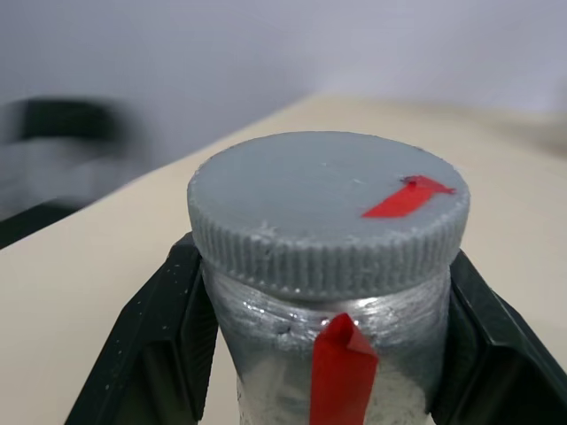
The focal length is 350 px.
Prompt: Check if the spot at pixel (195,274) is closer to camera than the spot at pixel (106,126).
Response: yes

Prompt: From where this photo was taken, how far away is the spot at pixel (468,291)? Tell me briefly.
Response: Roughly 6.5 centimetres.

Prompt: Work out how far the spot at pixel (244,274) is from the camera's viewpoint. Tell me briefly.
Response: That's 5.6 centimetres.

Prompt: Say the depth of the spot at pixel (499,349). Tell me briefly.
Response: Its depth is about 5.7 centimetres.

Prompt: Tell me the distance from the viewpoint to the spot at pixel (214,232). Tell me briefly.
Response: Somewhere near 5.6 centimetres.

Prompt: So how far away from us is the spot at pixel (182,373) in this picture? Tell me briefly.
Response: The spot at pixel (182,373) sits about 6.3 centimetres away.

